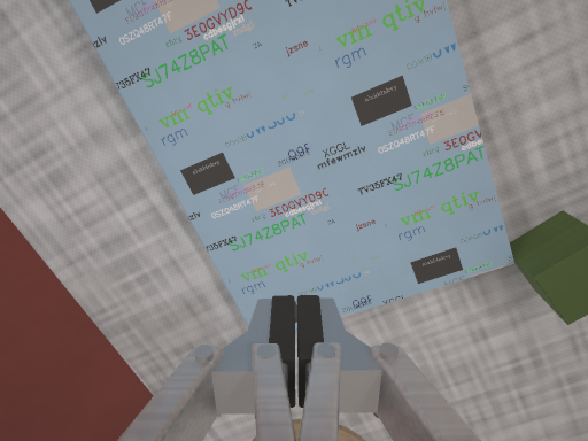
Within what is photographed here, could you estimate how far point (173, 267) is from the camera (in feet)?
0.754

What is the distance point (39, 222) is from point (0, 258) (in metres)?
1.224

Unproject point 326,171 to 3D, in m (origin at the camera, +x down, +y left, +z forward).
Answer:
(-0.023, -0.016, 0.189)

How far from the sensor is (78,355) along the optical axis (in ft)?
4.304

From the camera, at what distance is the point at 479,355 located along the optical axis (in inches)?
9.39

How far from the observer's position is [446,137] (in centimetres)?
17.9

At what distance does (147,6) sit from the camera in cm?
16.7

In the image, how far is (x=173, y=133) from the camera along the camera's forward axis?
18.7cm

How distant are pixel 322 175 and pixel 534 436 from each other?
0.230 meters

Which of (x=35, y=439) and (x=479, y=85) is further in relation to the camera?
(x=35, y=439)

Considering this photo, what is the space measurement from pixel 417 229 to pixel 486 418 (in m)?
0.152

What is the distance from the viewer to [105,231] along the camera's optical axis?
0.224 metres

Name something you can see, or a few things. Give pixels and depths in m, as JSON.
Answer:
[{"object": "book", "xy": [311, 141], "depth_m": 0.184}, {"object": "block", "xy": [557, 264], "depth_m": 0.178}]

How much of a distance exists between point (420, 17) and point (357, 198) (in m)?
0.081

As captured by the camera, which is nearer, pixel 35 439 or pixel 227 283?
pixel 227 283

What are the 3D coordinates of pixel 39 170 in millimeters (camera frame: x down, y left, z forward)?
(-27, 137, 213)

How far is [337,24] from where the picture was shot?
0.165 metres

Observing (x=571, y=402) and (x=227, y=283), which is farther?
(x=571, y=402)
